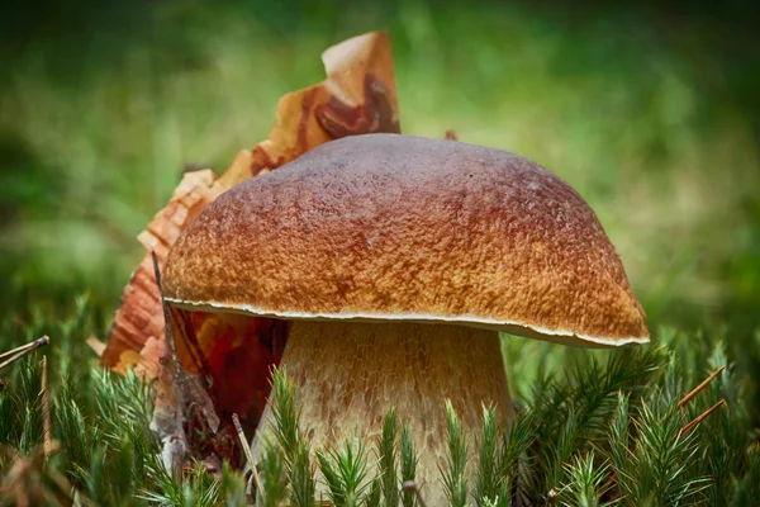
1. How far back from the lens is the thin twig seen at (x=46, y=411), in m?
0.283 m.
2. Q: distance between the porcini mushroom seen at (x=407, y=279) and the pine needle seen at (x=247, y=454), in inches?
2.5 in.
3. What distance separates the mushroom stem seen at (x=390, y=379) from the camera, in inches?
11.7 in.
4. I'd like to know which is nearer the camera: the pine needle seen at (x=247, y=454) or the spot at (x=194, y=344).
The pine needle seen at (x=247, y=454).
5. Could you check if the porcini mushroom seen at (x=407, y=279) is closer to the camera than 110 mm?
Nope.
